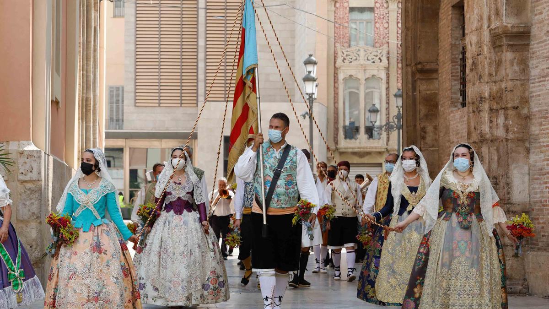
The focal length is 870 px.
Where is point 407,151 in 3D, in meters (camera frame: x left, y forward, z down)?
(-1.66, 10.82, -0.04)

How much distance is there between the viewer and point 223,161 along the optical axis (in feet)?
120

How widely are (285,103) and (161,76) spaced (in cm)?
625

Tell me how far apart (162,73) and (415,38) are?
70.3 feet

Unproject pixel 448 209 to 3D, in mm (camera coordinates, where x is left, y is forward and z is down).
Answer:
(-1814, 9078, 578)

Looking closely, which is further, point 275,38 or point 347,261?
point 275,38

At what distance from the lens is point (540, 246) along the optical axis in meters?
12.3

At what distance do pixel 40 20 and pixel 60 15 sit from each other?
9.41 feet

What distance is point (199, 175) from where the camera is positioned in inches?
432

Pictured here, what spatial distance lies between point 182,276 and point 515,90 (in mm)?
5687

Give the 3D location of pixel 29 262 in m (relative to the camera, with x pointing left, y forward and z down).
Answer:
(2.55, 9.08, 1.12)

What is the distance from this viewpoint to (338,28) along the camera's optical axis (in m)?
39.0

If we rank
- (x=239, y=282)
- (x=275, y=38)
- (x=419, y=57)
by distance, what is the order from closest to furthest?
(x=239, y=282), (x=419, y=57), (x=275, y=38)

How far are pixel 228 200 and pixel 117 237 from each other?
10378 mm

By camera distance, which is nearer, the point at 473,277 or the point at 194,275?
the point at 473,277

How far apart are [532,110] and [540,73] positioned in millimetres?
546

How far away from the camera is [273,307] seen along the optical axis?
30.2 ft

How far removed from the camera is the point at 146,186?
17438mm

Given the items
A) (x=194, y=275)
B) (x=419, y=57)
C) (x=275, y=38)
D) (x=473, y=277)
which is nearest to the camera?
(x=473, y=277)

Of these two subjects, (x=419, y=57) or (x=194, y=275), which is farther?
(x=419, y=57)

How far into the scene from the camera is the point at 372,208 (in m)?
12.3

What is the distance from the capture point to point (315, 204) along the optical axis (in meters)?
9.21

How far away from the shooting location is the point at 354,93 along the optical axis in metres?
39.4
